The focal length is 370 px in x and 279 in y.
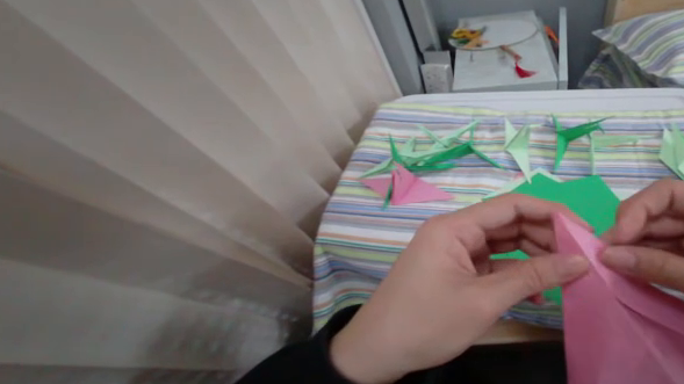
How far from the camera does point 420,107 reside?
0.57 m

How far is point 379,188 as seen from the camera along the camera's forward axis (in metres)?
0.47

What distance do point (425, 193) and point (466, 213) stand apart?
0.27 meters

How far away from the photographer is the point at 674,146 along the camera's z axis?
33.2 centimetres

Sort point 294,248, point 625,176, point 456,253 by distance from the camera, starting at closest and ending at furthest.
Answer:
point 456,253, point 625,176, point 294,248

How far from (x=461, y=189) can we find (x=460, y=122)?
15.7 cm

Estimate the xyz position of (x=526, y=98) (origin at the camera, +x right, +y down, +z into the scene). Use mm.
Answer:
(277, -193, 507)

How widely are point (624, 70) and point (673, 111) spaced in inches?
23.75

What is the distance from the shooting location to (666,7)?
74.7cm

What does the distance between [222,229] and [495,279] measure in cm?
33.7

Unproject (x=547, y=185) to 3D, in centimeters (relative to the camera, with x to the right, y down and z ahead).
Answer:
(23.4, -0.8, 38.3)

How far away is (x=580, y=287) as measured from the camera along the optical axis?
0.15 m

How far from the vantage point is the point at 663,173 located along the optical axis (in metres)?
0.34

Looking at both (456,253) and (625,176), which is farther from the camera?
(625,176)

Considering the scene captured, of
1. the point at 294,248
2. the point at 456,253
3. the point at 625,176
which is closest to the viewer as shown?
the point at 456,253

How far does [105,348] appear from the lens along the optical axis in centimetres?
33.5

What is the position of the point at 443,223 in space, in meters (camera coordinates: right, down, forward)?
(0.048, 0.021, 0.174)

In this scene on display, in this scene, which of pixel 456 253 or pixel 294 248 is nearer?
pixel 456 253

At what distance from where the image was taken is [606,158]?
1.229 feet

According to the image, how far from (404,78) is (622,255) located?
0.85 meters

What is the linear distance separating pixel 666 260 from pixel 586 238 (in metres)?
0.04

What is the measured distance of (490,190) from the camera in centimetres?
40.6
